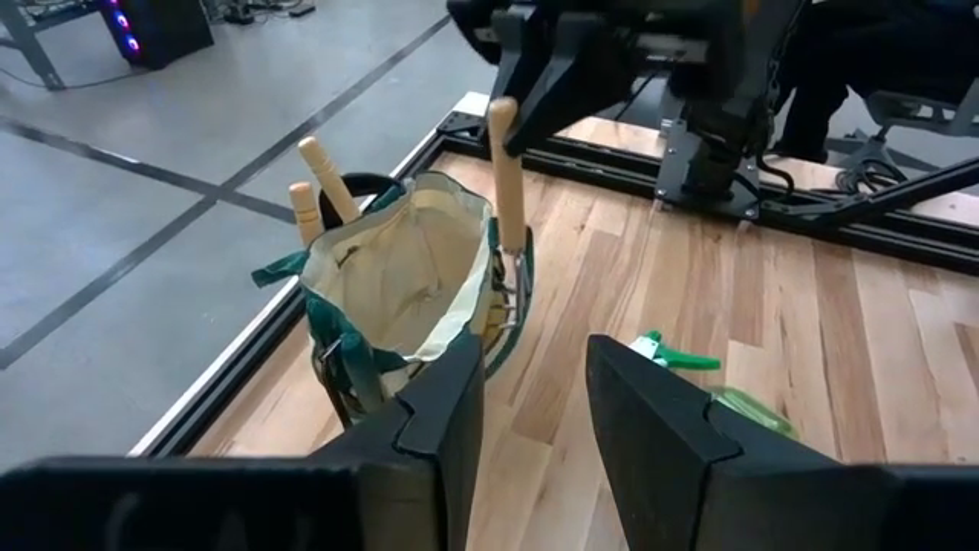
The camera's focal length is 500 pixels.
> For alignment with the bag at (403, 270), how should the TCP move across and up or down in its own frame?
9.9 cm to the left, 9.9 cm down
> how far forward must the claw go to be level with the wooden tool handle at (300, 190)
27.4 cm
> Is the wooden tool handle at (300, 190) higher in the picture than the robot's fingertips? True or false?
true
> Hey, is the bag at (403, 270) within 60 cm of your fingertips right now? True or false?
true
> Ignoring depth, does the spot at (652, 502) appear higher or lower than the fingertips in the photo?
lower
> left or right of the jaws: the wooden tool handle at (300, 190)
left
